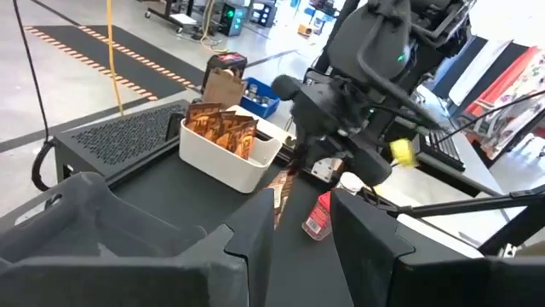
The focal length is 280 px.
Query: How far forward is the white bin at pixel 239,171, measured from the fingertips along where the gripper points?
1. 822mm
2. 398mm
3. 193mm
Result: 2. 398mm
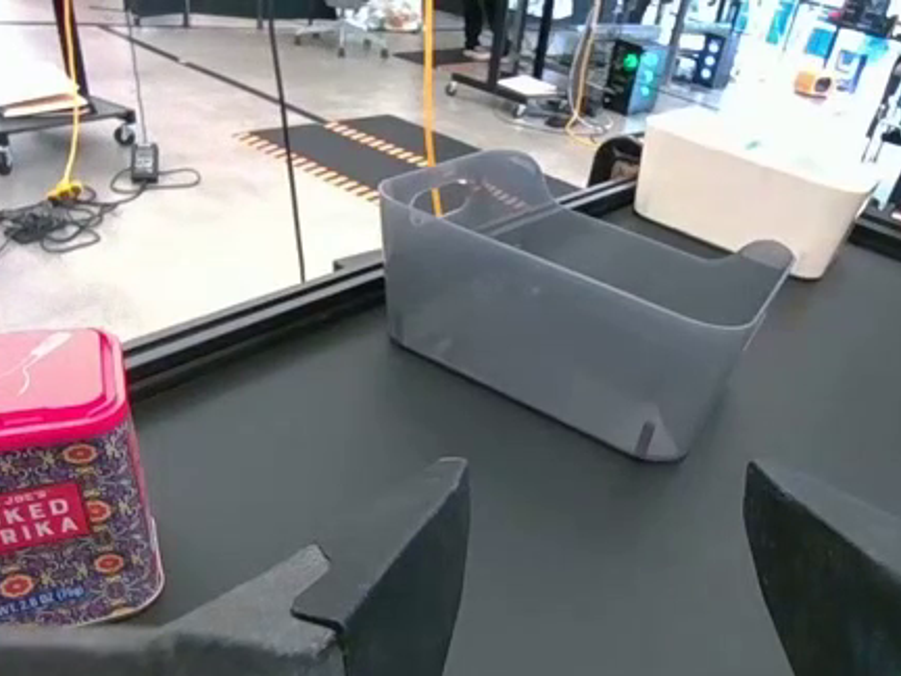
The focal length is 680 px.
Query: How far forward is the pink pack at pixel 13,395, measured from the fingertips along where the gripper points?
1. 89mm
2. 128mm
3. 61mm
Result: 3. 61mm
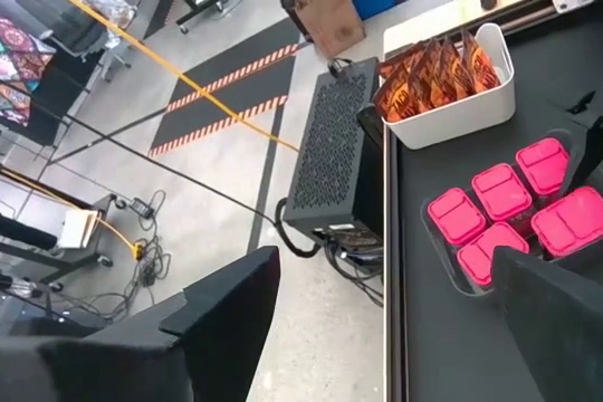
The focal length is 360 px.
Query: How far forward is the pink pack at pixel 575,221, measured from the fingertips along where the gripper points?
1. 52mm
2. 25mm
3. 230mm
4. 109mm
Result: 3. 230mm
